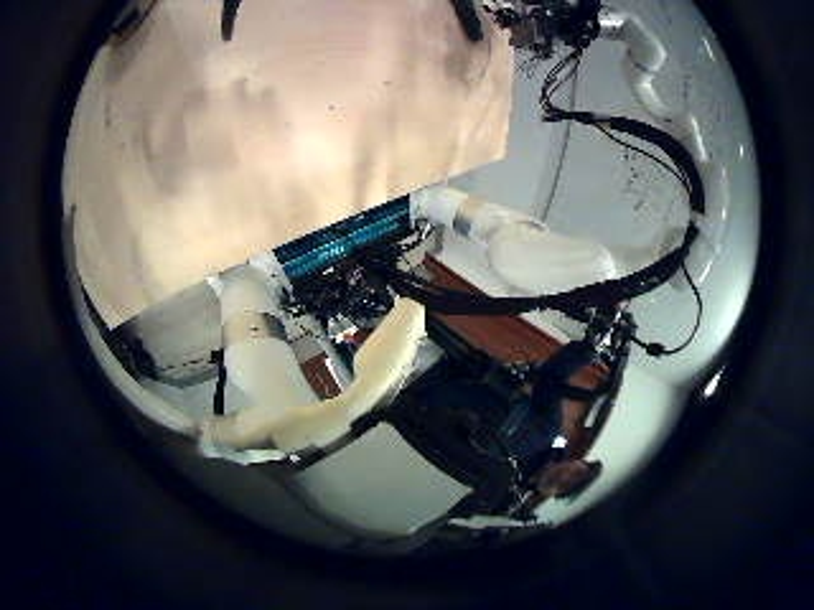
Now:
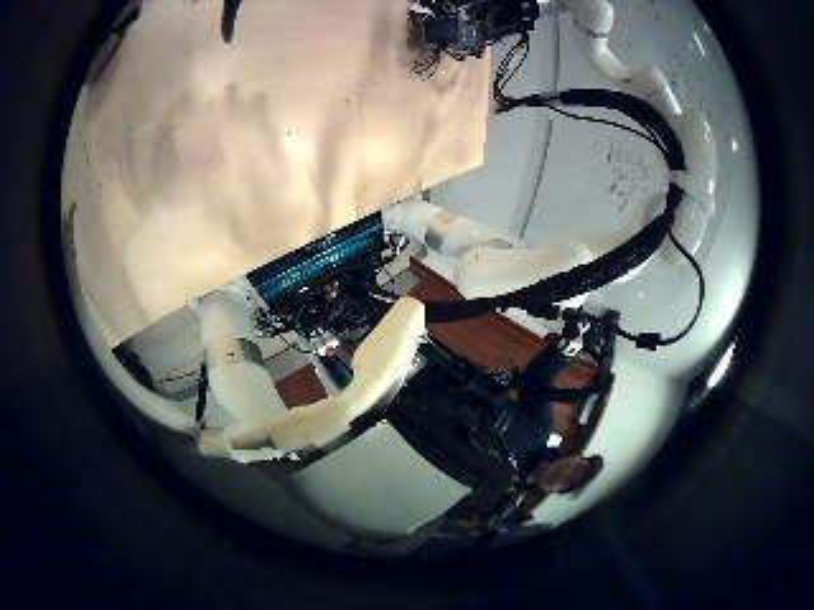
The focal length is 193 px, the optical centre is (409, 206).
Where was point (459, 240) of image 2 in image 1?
[488, 223]
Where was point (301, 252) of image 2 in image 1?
[326, 233]
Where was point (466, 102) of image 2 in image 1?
[492, 96]
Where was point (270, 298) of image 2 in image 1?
[293, 278]
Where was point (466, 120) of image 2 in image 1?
[492, 113]
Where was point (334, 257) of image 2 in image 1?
[360, 240]
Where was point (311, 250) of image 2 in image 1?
[336, 231]
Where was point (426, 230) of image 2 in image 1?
[454, 214]
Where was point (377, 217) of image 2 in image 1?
[404, 201]
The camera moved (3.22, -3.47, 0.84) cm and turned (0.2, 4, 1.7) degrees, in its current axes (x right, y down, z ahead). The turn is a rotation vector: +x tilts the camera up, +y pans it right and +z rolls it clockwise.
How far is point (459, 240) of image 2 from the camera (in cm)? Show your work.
Same point in image 1: (488, 223)
Lens distortion: small
With the camera's turn undone = (488, 223) rotated by (-0.2, -4, -1.7) degrees = (473, 221)
Disparity in y = 221 - 240 = -19 px
Pixels from centre = 221 - 206 = 15 px
Depth = (focal length * move down - pixels from centre * move ahead) / disparity = (193 * (-3.47) - 15 * 0.84) / (-19) = (-669.71 - 12.6) / (-19) = -682.31 / (-19) = 35.9 cm
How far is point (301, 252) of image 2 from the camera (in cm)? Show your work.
Same point in image 1: (326, 233)
Lens distortion: too large to triangulate
Estimated depth ≈ 36.1 cm
